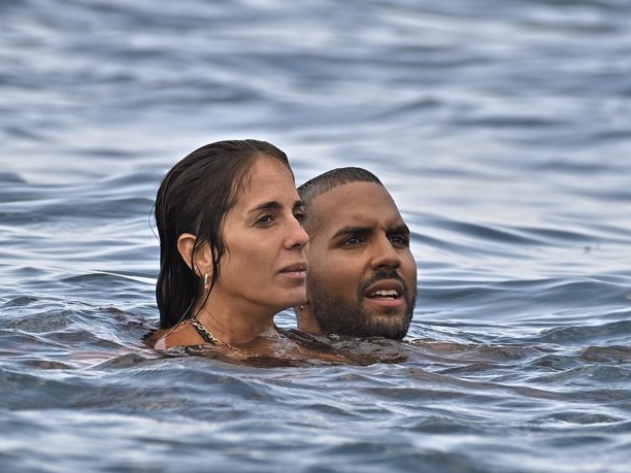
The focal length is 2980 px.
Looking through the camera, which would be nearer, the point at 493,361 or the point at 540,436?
the point at 540,436

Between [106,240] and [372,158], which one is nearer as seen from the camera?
[106,240]

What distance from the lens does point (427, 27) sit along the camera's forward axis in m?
50.8

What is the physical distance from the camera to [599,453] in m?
11.0

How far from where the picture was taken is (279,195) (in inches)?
533

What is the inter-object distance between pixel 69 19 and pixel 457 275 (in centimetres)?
2800

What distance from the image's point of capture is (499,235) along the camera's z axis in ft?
79.1

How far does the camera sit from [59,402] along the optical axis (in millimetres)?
11772

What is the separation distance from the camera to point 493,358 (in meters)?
14.8

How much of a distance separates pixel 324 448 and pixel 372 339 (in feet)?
13.5

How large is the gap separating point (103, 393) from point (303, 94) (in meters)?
26.9

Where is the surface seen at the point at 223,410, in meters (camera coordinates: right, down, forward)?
(-0.36, 0.67, 11.55)

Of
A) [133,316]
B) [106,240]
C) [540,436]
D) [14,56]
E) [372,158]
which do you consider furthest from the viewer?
[14,56]

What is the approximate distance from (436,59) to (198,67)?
4.60 meters

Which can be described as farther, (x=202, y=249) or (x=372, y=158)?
(x=372, y=158)

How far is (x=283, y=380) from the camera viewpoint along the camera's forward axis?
1260 centimetres

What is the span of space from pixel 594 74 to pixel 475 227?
1854 centimetres

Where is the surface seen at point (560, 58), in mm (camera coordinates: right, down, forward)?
(3719, -2709, 45318)

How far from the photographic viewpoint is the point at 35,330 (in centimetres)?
1516

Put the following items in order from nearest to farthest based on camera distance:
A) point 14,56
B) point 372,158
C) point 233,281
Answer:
point 233,281 < point 372,158 < point 14,56

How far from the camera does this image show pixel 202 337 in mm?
13562

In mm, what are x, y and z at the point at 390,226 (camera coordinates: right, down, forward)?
(376, -52, 14993)

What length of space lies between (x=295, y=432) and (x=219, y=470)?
1078 mm
